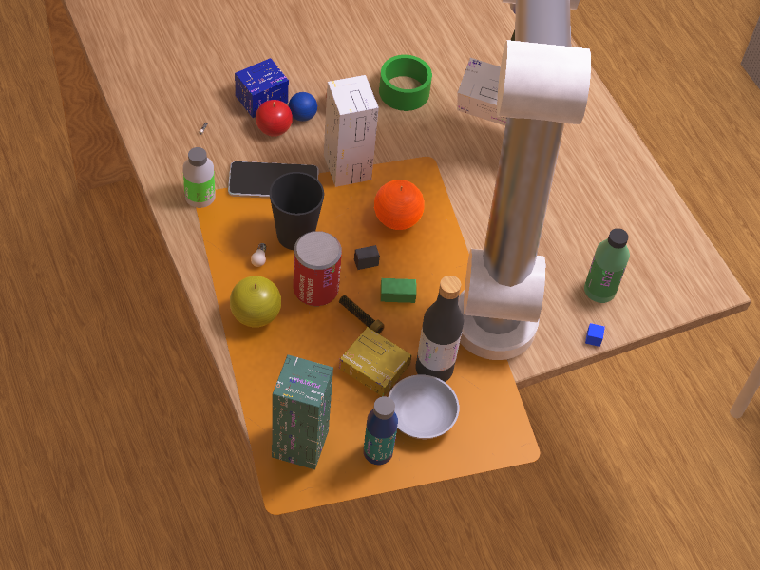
<question>What's the distance to the spot at (x=46, y=333) from the camera position?</question>
<answer>approximately 9.9 ft</answer>
<question>What's the distance to the box near (x=260, y=85) from the camera position?</question>
<answer>approximately 7.9 ft</answer>
<question>What's the distance to the spot at (x=666, y=168) from the camera position?</question>
<answer>approximately 11.2 ft</answer>
<question>What's the distance to the block near (x=367, y=257) from the camera position?</question>
<answer>approximately 7.3 ft</answer>
<question>What's the distance to the bowl near (x=425, y=407) from the camera position?</question>
<answer>approximately 7.0 ft</answer>
